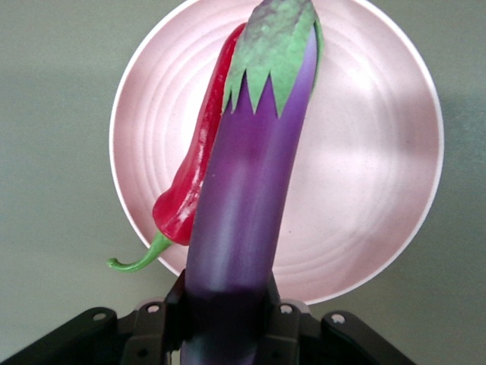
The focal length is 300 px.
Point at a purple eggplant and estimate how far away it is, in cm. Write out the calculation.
Position in the image: (244, 192)
Edges: (207, 173), (286, 191)
Size in the image = sqrt((286 - 207)**2 + (191 - 173)**2) = 81 px
Real size ~ 3.3 cm
Distance from the camera = focal length * real size / size in the image = 300 * 3.3 / 81 = 12.2 cm
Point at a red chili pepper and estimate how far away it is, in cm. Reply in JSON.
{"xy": [175, 208], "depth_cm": 17.5}
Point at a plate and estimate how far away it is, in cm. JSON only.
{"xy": [368, 166], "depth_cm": 18.3}
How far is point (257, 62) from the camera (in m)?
0.111
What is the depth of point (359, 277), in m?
0.188
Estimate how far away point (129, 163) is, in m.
0.194
